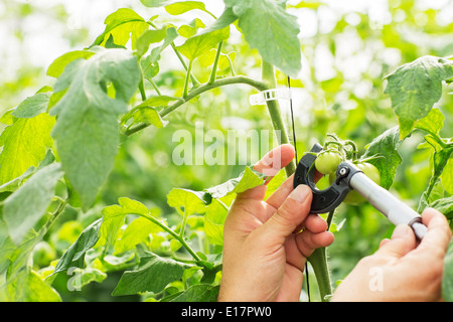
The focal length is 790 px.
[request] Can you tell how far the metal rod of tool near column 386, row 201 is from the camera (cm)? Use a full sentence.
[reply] From the viewpoint of this photo, the metal rod of tool near column 386, row 201 is 82.8 cm away.
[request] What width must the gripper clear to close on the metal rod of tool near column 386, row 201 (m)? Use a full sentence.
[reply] The real width of the metal rod of tool near column 386, row 201 is roughly 0.021 m.
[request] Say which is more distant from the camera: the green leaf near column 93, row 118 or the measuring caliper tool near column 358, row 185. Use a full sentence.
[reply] Comparing the green leaf near column 93, row 118 with the measuring caliper tool near column 358, row 185, the object at greater depth is the measuring caliper tool.
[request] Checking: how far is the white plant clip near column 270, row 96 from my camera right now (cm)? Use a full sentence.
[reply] The white plant clip near column 270, row 96 sits 92.2 cm from the camera.
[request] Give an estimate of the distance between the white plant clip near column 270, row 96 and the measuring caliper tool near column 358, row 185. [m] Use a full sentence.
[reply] The distance separating the white plant clip near column 270, row 96 and the measuring caliper tool near column 358, row 185 is roughly 0.157 m.
